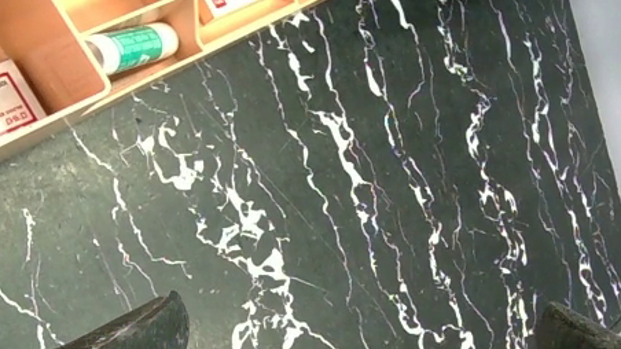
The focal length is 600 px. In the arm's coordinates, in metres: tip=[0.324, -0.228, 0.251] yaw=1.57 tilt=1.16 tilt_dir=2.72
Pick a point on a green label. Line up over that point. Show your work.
Green label: at (139, 43)
Spot straight below the gripper: (75, 305)
Offset right in the image ≈ 0.007 m
Offset up in the image ≈ 0.132 m
Image right, in the arm's axes = (cos(yaw), sin(yaw)) = (cos(1.57), sin(1.57)) = (0.001, 1.000)
Image up, in the arm's axes = (-sin(yaw), cos(yaw)) = (-1.000, 0.001)
Move = offset right · image right + offset up · image up = 0.007 · (0.001, 1.000) + 0.132 · (-1.000, 0.001) = (-0.132, 0.007) m
Target = tip + move = (0.324, -0.228) + (-0.132, 0.007) = (0.192, -0.221) m
Length of the move = √((-0.132)² + 0.007²) = 0.132 m
Lined up to begin with (within 0.02 m)? 0.132 ≥ 0.02, so no
